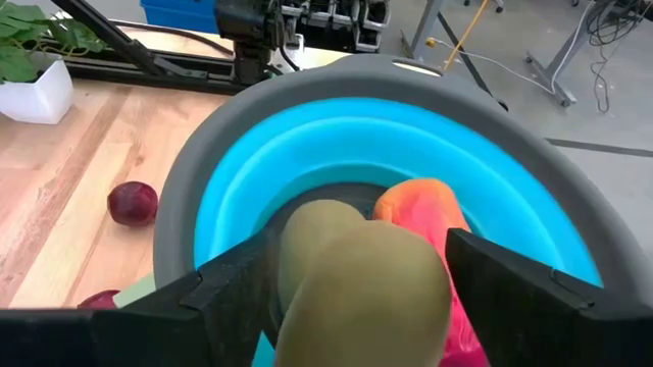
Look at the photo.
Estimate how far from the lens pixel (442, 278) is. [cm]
About 9.5 centimetres.

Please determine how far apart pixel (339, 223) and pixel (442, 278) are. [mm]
About 53 millimetres.

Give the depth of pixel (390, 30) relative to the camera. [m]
Maybe 2.712 metres.

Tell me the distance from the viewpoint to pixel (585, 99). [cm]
Approximately 259.5 centimetres.

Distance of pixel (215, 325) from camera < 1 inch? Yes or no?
No

